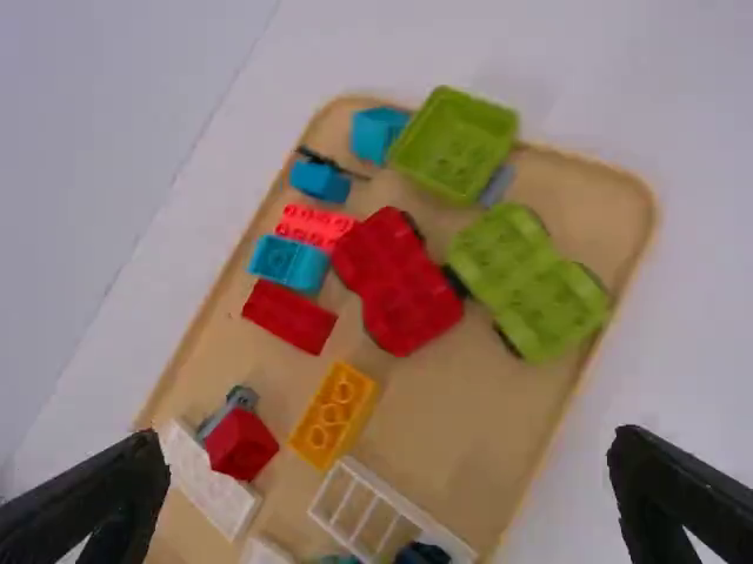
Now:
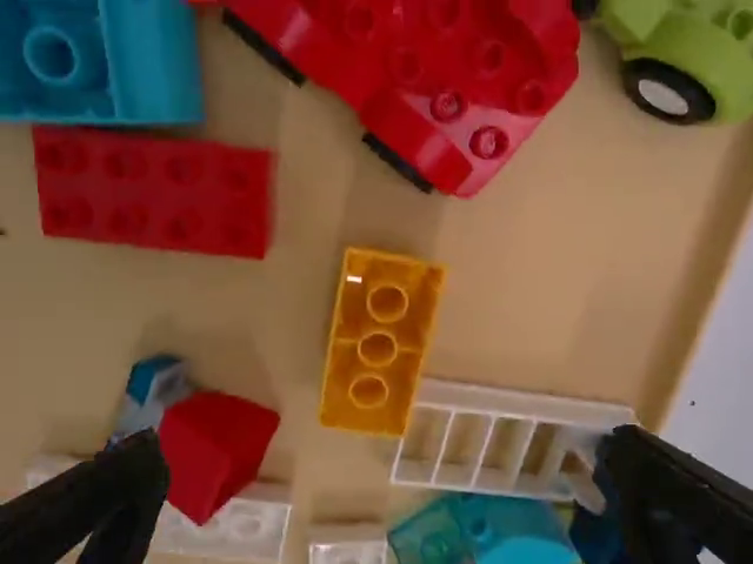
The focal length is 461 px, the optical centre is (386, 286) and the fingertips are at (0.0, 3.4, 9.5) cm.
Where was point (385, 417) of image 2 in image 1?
[318, 456]
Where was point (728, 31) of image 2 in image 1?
[521, 317]
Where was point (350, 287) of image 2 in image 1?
[330, 377]
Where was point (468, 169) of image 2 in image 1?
[401, 344]
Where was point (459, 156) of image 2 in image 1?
[395, 336]
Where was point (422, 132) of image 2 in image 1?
[379, 320]
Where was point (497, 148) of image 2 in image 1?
[416, 340]
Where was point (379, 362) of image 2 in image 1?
[327, 422]
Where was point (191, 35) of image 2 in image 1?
[325, 267]
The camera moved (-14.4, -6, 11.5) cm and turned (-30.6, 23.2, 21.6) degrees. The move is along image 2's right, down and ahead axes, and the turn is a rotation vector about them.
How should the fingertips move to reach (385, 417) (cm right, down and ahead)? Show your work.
Match in image 1: (318, 456)
Lens distortion: small
With the camera's turn undone = (318, 456) rotated by (30.6, -23.2, -21.6) degrees = (144, 261)
Shift in x = 144 - 385 = -241 px
Pixels from centre = 144 - 386 = -242 px
Depth = (focal length * move right - pixels from centre * move ahead) / shift = (461 * (-14.4) - (-242) * 11.5) / (-241) = (-6638.4 - (-2783)) / (-241) = -3855.4 / (-241) = 16.0 cm
Right of the camera = (x - centre x) * depth / focal length = (385 - 386) * 16.0 / 461 = 0.0 cm
Down from the camera = (y - centre y) * depth / focal length = (417 - 286) * 16.0 / 461 = 4.5 cm
Offset = (right, down, depth) - fingertips = (0.0, 4.5, 16.0) - (0.0, 3.4, 9.5) = (0.0, 1.1, 6.5) cm
Is that point where the fingertips would close? no
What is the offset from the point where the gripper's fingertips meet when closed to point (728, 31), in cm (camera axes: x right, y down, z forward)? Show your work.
Match in image 1: (521, 317)
Lens distortion: small
With the camera's turn undone = (521, 317) rotated by (30.6, -23.2, -21.6) degrees = (286, 37)
Shift in x = 286 - 728 = -442 px
Pixels from centre = 286 - 386 = -100 px
Depth = (focal length * move right - pixels from centre * move ahead) / shift = (461 * (-14.4) - (-100) * 11.5) / (-442) = (-6638.4 - (-1150)) / (-442) = -5488.4 / (-442) = 12.4 cm
Right of the camera ~ 9.3 cm
Down from the camera ~ -7.0 cm
Offset = (right, down, depth) - fingertips = (9.3, -7.0, 12.4) - (0.0, 3.4, 9.5) = (9.3, -10.4, 2.9) cm
Is that point where the fingertips would close? no
